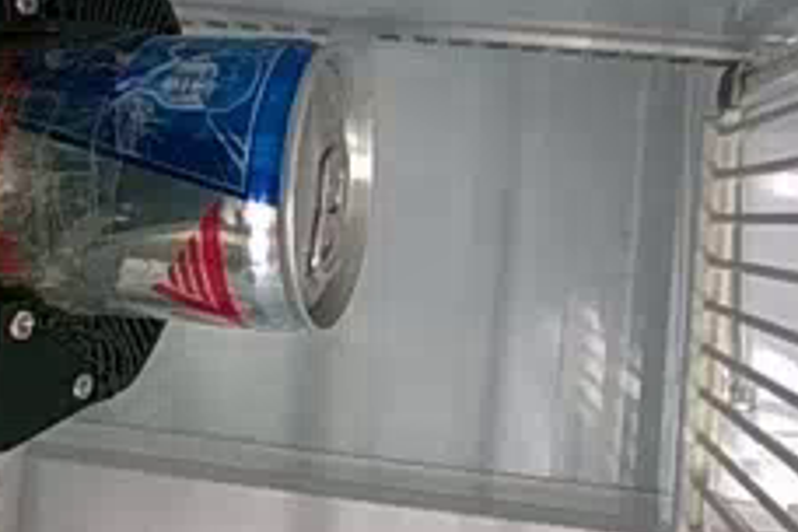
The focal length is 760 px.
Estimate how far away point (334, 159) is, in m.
0.148
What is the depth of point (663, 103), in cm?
31.5
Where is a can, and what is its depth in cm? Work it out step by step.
Location: (124, 173)
Edges: (70, 311), (85, 41)
Size in pixels = √((85 - 70)² + (311 - 41)²) = 270 px
Real size ≈ 5.0 cm
Depth = focal length × real size / size in pixels = 760 × 5.0 / 270 = 14.1 cm
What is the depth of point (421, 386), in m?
0.323
